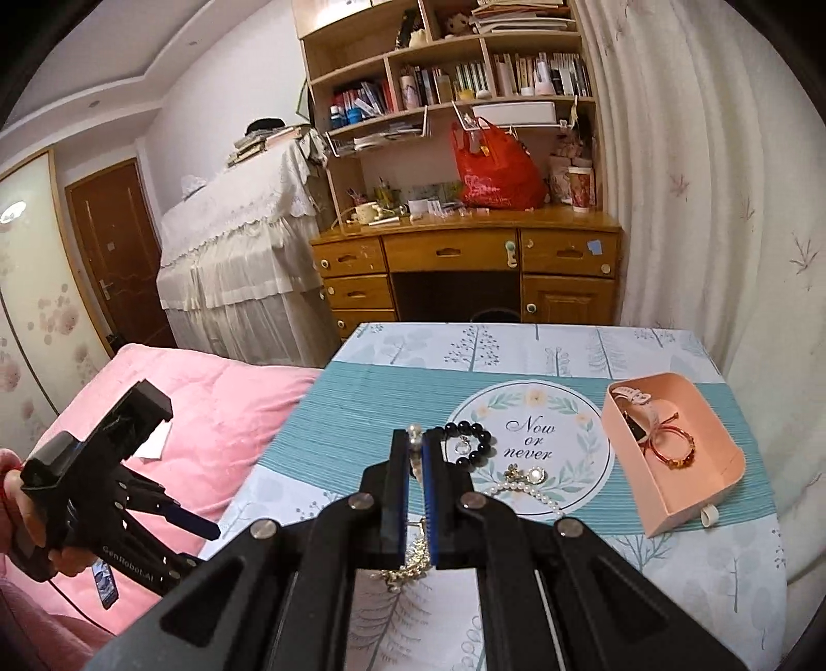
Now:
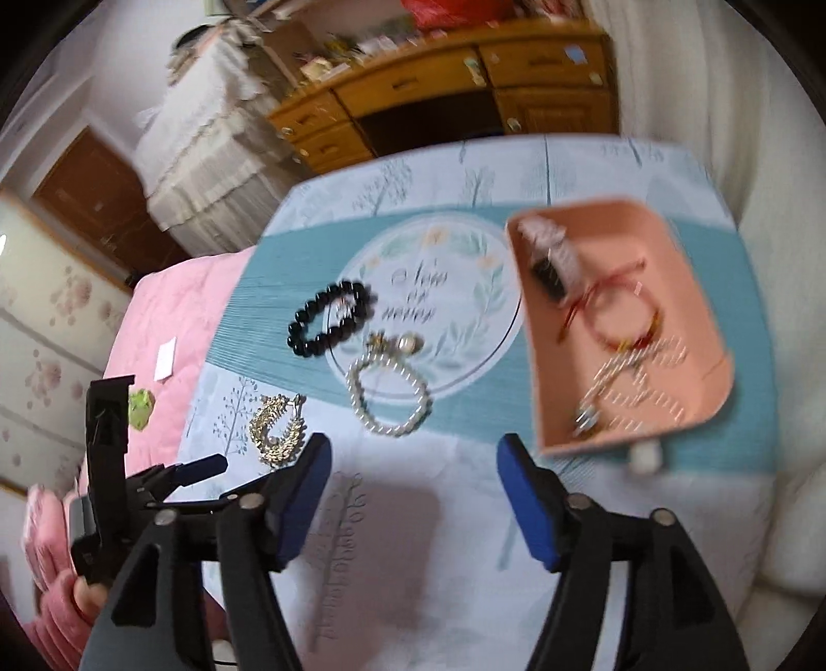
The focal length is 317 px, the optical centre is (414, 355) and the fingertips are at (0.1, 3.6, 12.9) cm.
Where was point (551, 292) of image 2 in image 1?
[634, 435]
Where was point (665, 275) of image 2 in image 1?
[692, 419]
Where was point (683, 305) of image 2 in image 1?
[705, 433]
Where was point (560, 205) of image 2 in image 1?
[633, 379]
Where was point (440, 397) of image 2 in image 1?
[570, 511]
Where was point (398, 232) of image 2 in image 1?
[501, 390]
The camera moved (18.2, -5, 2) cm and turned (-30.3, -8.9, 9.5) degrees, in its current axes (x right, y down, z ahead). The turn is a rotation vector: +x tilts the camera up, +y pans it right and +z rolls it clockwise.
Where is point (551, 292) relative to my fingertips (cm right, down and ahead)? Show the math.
In image 1: (634, 435)
Lens distortion: too large to triangulate
Depth by eye: about 22.1 cm
Right of the camera: about 10.3 cm
Down from the camera: about -4.7 cm
From the fingertips = (right, down, depth) - fingertips = (10.3, -4.7, 22.1) - (0.1, 3.6, 12.9) = (10.2, -8.3, 9.2) cm
Would closing now pinch that exact spot? no
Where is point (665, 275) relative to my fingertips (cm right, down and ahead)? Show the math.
In image 1: (692, 419)
Lens distortion: too large to triangulate
Depth by eye: about 18.2 cm
Right of the camera: about 19.4 cm
Down from the camera: about -6.2 cm
From the fingertips = (right, down, depth) - fingertips = (19.4, -6.2, 18.2) - (0.1, 3.6, 12.9) = (19.3, -9.8, 5.3) cm
Would closing now pinch that exact spot? no
